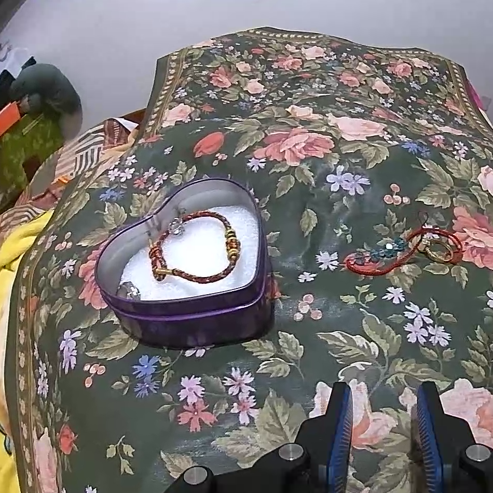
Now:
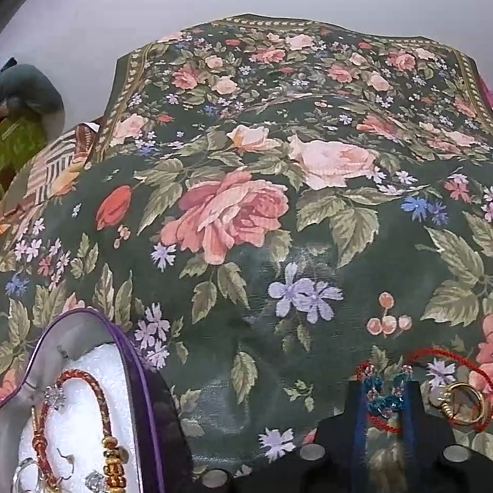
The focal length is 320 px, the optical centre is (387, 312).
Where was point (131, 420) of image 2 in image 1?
[248, 217]
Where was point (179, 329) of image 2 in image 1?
[266, 202]
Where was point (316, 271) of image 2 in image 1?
[354, 169]
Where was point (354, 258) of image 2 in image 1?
[375, 165]
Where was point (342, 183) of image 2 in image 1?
[364, 138]
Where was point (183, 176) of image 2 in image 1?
[263, 128]
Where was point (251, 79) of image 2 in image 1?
[276, 82]
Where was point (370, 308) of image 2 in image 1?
[385, 191]
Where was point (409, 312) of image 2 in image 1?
[408, 195]
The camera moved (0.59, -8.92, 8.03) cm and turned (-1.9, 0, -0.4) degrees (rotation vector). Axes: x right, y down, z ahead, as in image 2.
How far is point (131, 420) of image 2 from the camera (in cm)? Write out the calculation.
Match in image 1: (248, 217)
Lens distortion: too large to triangulate
Depth by eye ≈ 7.0 cm
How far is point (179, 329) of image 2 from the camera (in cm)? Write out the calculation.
Match in image 1: (266, 202)
Lens distortion: too large to triangulate
Depth by eye ≈ 11.3 cm
